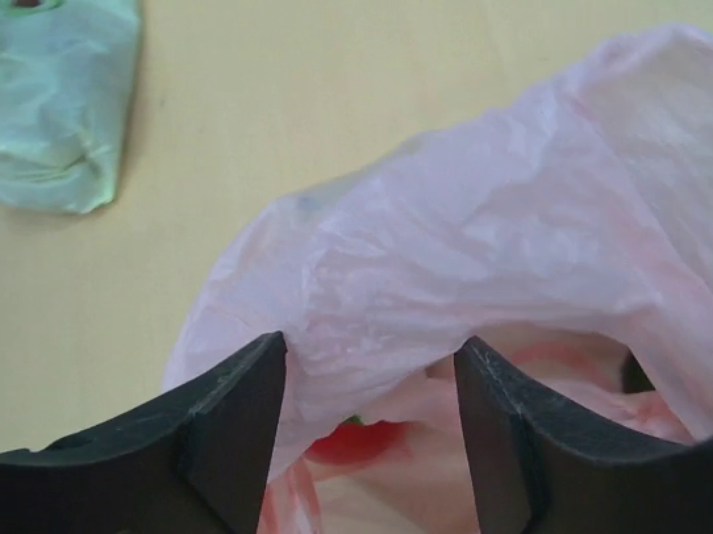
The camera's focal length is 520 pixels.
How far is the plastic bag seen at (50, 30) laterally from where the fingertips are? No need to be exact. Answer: 24 cm to the left, approximately.
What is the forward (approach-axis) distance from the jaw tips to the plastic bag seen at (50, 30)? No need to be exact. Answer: Still 31 cm.
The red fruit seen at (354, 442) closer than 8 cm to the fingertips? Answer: Nope
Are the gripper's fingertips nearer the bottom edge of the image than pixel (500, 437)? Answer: Nope.
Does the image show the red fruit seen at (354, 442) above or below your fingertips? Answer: In the image, the red fruit seen at (354, 442) is below the fingertips.
